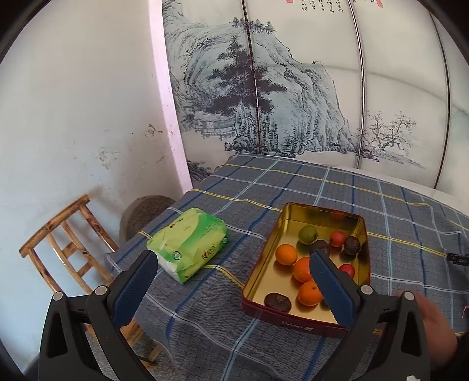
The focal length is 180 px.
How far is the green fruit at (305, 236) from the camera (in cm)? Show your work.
Real span ≈ 3.9 cm
Opposite edges: (300, 242), (315, 227)
Span in pixels = √((315 − 300)² + (242 − 227)²) = 21 px
Distance = focal length × real span ÷ span in pixels = 180 × 3.9 ÷ 21 = 33.4 cm
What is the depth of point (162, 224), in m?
0.42
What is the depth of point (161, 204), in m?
1.01
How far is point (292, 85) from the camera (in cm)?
64.0
